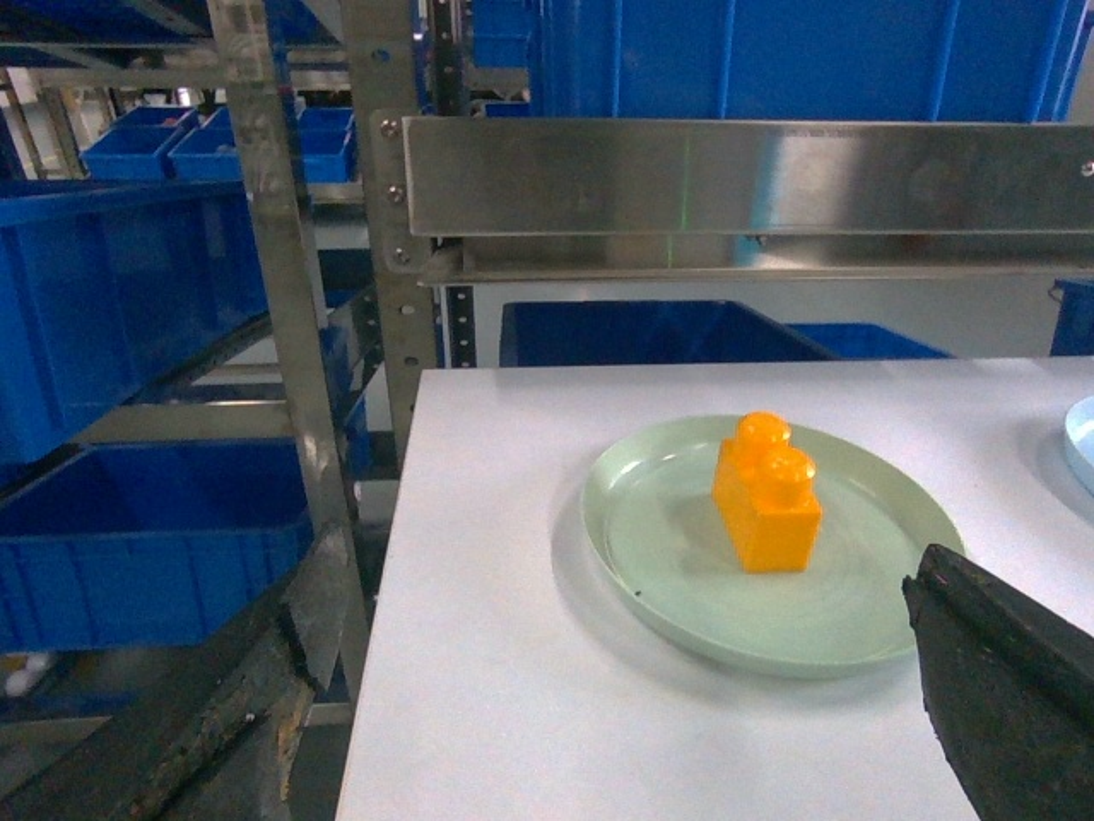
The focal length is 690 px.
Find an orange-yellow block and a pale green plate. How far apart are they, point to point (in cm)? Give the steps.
Orange-yellow block: at (761, 491), depth ≈ 31.3 cm
Pale green plate: at (829, 620), depth ≈ 30.3 cm
Difference in the image plane ≈ 6.2 cm
Depth difference = 31.3 - 30.3 = 1.0 cm
Straight-line distance = sqrt(difference in the image plane^2 + depth difference^2) = sqrt(6.2^2 + 1.0^2) = 6.3 cm
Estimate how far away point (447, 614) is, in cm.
30.8
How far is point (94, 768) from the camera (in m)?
0.063
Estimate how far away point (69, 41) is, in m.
0.783
